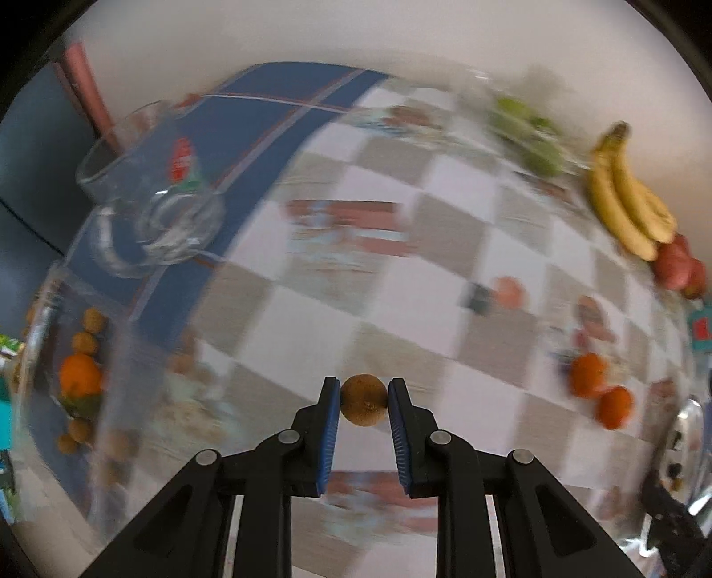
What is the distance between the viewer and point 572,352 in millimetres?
185

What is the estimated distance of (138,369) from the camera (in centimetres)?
16.3

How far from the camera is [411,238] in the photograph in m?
0.205

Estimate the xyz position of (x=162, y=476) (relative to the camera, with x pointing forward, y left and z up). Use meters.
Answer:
(0.139, 0.150, -0.124)

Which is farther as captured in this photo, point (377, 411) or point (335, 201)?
point (335, 201)

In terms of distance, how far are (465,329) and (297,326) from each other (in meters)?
0.118

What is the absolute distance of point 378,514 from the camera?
14.4 cm

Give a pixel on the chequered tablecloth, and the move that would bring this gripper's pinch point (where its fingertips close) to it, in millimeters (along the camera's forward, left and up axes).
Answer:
(338, 285), offset (61, 15, 54)

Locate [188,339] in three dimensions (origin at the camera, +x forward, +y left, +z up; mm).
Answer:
(174, 128, -19)

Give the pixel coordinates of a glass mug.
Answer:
(147,196)

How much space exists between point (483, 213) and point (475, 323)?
104mm

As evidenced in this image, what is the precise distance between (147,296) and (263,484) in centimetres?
21.1

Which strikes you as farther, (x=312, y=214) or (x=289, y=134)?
(x=289, y=134)

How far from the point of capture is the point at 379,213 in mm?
209

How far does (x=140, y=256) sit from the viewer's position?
0.192m

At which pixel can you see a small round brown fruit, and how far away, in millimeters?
(364, 400), 115 millimeters

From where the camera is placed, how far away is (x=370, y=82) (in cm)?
29.1

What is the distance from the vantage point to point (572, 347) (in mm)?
187

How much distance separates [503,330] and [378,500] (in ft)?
0.496
